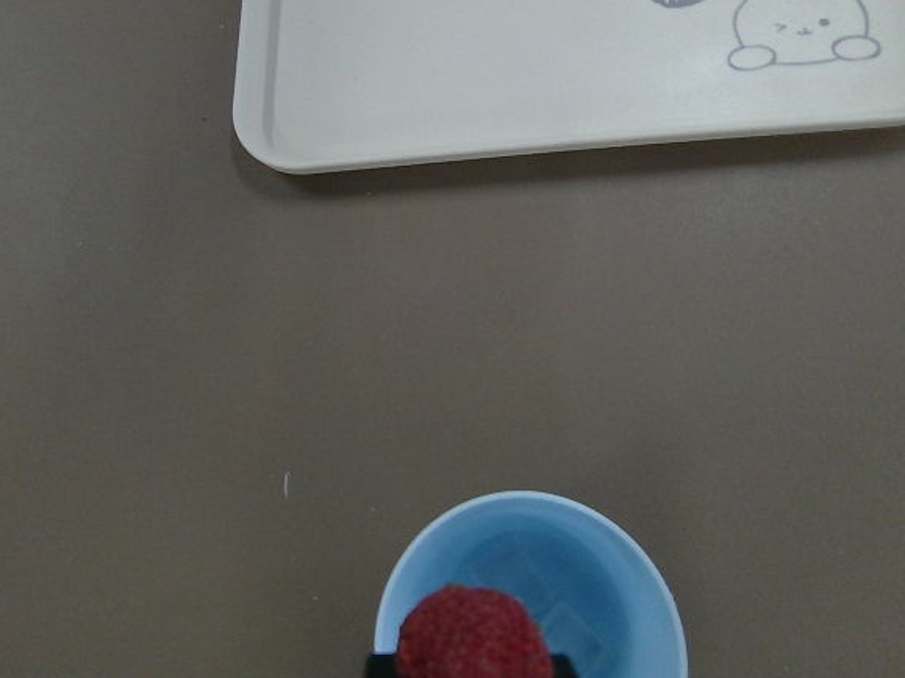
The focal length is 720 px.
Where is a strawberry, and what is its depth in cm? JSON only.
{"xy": [471, 635], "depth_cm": 13.1}
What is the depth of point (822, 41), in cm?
30.3
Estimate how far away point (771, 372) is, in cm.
26.9
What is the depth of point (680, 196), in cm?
29.5
